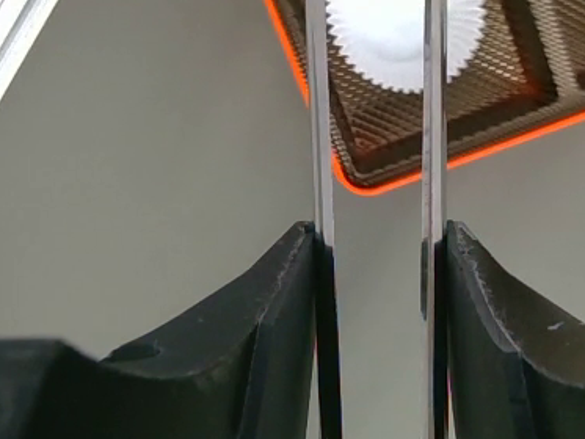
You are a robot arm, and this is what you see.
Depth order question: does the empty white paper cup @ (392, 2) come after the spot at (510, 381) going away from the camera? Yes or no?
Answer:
yes
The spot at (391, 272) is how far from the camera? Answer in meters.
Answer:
0.328 meters
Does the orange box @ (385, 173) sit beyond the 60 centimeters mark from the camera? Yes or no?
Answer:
no
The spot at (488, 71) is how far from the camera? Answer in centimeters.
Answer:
28.0 centimeters
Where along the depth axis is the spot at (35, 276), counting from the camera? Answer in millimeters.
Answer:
347 millimeters
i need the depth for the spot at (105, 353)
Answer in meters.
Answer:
0.355 meters
